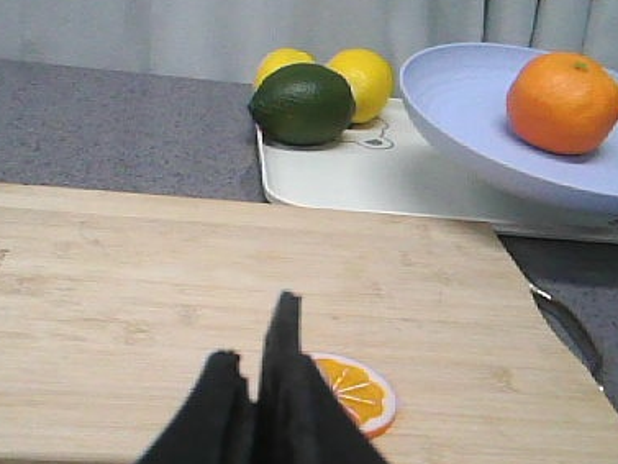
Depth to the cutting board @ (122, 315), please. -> 39.4 centimetres
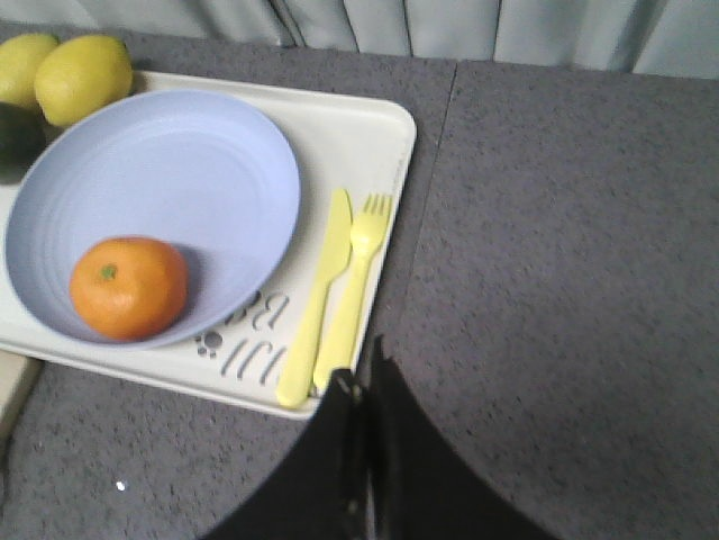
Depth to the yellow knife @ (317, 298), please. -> 39.4 centimetres
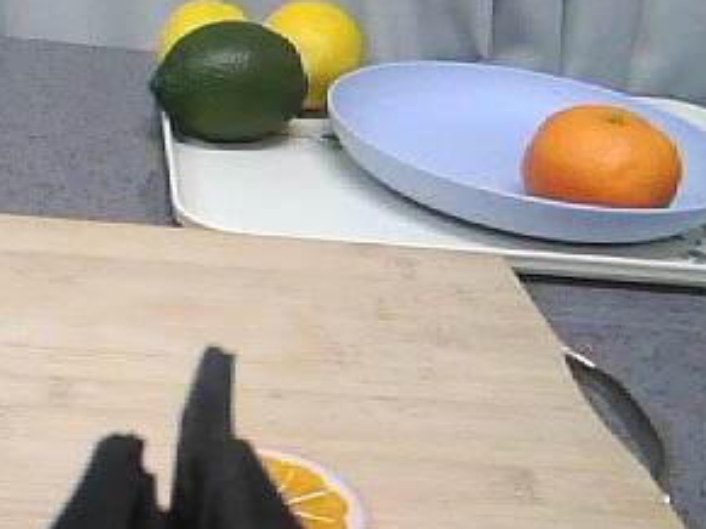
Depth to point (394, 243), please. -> 55.4 centimetres
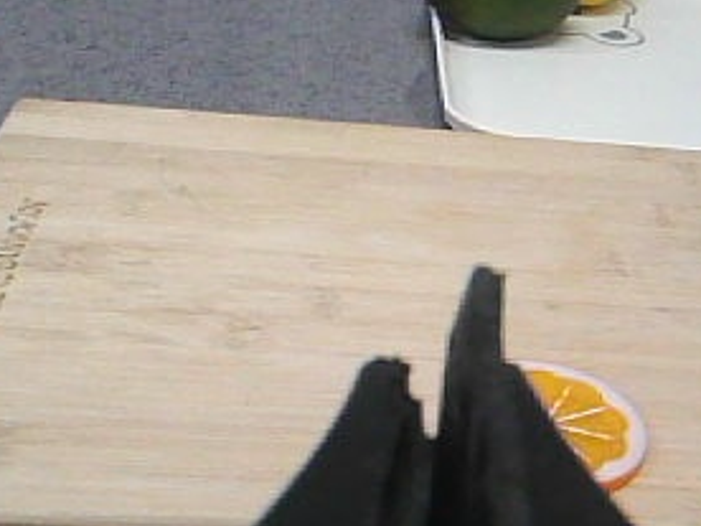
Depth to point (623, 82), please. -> 63.3 centimetres
